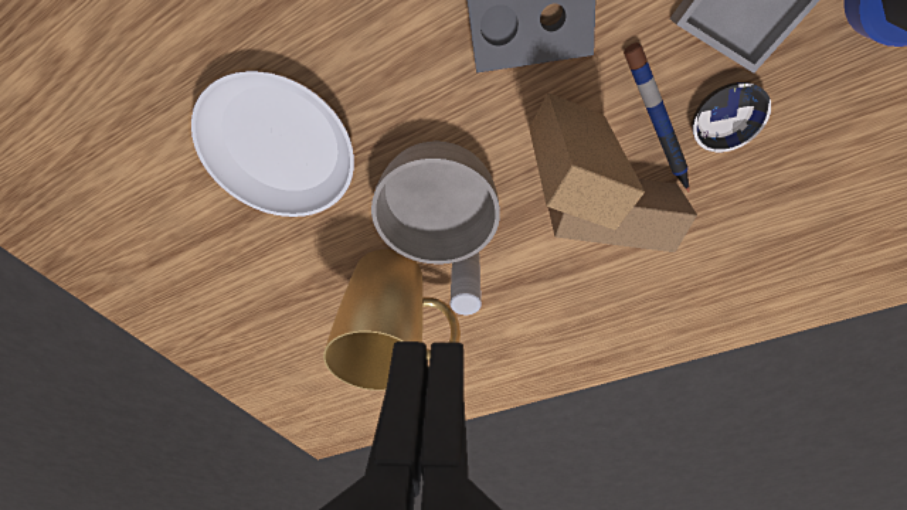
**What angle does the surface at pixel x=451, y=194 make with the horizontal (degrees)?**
0°

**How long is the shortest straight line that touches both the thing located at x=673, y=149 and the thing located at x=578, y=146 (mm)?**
29 mm

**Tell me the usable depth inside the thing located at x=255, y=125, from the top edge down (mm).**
17 mm

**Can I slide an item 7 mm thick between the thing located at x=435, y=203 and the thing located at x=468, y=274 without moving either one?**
Yes

